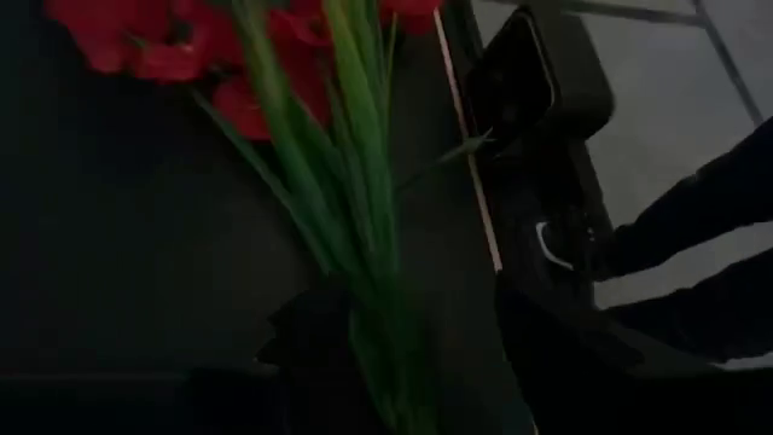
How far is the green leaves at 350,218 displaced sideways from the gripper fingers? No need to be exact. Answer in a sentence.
Seen from the wrist camera, the green leaves at 350,218 is offset from the fingertips by 2 cm to the left.

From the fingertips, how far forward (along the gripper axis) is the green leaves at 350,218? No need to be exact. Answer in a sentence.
To be level with the green leaves at 350,218, the gripper must still advance 2 cm.

